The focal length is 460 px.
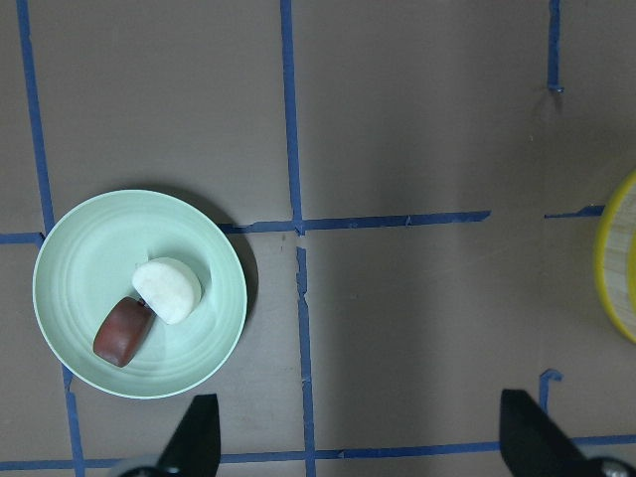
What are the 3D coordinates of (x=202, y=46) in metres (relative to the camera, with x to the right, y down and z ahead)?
(-0.112, -0.178, 0.427)

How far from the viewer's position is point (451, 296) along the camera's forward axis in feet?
1.504

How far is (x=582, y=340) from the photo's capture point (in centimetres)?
46.4

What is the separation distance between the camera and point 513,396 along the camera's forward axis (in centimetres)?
14.1

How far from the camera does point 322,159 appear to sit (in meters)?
0.441

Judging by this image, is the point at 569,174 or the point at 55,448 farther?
the point at 55,448

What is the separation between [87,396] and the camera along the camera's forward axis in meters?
0.473

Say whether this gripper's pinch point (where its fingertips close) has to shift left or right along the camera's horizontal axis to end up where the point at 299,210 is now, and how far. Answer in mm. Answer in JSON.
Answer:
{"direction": "left", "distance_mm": 34}

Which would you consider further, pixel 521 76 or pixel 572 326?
pixel 572 326

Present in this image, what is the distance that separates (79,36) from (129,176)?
13.6cm

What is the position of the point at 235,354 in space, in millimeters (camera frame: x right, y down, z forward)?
(-89, 119, 467)

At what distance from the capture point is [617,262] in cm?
43.2

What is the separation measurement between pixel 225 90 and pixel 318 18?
109mm

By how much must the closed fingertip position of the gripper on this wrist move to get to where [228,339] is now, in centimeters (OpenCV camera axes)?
(-10.4, 4.1, 28.8)

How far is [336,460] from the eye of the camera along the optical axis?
482 millimetres

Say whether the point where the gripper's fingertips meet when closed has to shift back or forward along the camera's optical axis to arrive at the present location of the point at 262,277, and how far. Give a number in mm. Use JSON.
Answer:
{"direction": "forward", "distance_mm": 296}

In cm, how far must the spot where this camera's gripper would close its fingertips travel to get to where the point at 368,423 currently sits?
34.5

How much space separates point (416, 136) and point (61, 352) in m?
0.400

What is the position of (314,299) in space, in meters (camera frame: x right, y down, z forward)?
(-0.008, 0.062, 0.459)

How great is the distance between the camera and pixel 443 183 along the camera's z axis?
444 millimetres

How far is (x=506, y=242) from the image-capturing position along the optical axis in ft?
1.480

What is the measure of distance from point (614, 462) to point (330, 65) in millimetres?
394

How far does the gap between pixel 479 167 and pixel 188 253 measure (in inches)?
11.59

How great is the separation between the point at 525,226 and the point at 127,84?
404 mm
